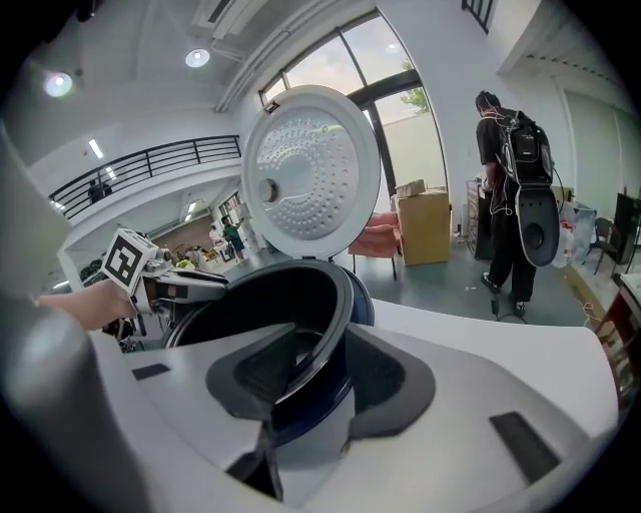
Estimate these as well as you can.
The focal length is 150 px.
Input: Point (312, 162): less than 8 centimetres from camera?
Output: nope
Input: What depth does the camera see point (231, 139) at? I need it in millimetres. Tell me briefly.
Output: From where the picture was taken, point (231, 139) is about 3506 millimetres away.
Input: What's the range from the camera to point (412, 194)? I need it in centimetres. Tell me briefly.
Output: Point (412, 194) lies at roughly 131.2 centimetres from the camera.
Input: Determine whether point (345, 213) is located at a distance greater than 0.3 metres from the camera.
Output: nope
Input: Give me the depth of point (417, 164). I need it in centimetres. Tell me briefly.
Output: Along the camera's viewing axis, point (417, 164) is 209.1 centimetres out.
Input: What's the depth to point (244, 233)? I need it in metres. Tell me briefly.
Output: Seen from the camera, point (244, 233) lies at a depth of 4.640 metres.
